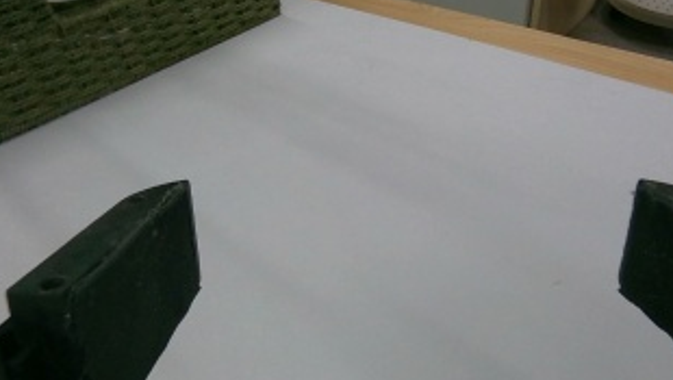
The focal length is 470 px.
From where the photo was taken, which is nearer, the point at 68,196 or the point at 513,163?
the point at 513,163

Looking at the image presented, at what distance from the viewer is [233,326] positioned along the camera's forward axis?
9.84 inches

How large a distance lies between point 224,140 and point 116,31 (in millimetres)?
162

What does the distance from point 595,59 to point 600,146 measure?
155 millimetres

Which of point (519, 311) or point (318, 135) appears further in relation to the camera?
point (318, 135)

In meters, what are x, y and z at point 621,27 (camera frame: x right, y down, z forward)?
(1.062, -0.605, 1.656)

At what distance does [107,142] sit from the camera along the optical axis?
394 millimetres

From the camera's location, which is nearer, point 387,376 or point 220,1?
point 387,376

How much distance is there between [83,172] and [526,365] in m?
0.329

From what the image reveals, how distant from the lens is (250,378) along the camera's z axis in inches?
8.95

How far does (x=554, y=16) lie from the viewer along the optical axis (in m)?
1.508

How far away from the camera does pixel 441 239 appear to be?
274mm

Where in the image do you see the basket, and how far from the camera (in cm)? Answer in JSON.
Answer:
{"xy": [70, 29], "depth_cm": 40.7}

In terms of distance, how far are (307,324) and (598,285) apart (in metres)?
0.151

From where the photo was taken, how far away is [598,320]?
0.733 ft

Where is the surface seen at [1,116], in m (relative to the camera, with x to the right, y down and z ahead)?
(-0.273, -0.061, 0.398)

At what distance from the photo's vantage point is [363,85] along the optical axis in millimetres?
412

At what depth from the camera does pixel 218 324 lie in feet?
0.826
